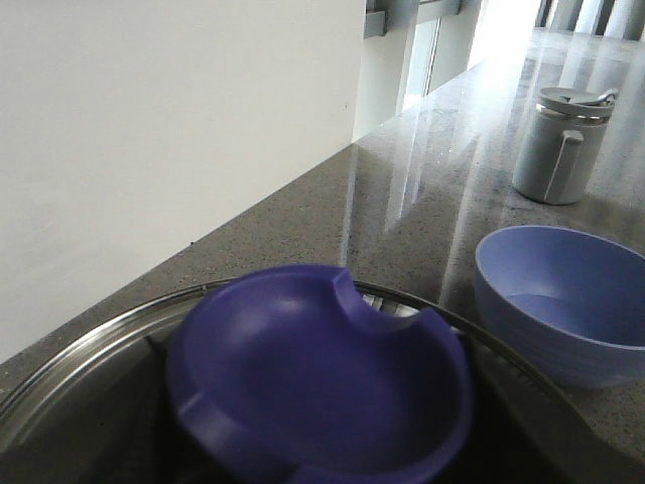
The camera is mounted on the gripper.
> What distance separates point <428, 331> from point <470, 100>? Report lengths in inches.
37.7in
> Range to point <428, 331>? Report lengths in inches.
3.8in
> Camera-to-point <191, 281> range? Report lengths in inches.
16.9in
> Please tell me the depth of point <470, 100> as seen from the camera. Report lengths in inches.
38.5in
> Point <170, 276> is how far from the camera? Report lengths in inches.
17.0in
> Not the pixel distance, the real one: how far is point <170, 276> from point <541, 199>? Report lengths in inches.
17.3in
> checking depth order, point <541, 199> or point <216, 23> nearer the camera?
Point <216, 23>
